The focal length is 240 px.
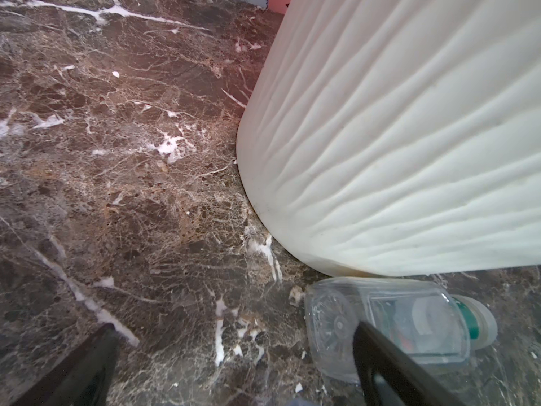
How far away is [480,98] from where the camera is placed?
8.5cm

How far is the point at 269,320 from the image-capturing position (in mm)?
191

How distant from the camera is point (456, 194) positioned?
107mm

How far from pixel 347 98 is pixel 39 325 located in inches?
7.81

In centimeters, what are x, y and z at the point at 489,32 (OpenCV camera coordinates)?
(5.9, -4.4, 7.6)

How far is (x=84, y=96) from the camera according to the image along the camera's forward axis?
18.1 cm

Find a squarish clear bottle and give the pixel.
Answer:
[392, 325]

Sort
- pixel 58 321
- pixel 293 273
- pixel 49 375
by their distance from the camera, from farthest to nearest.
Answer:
pixel 293 273 → pixel 58 321 → pixel 49 375

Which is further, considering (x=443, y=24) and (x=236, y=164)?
(x=236, y=164)

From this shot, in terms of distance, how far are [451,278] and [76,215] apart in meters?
0.379

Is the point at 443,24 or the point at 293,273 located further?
the point at 293,273

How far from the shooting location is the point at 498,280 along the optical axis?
35.3 cm

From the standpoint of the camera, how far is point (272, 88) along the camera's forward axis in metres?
0.161

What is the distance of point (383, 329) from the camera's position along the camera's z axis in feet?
0.543

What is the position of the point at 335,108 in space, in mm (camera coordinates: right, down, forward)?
(29, -41, 118)

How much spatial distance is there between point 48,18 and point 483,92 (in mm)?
313

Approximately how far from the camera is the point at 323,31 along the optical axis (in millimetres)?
113

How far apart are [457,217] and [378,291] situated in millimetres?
81
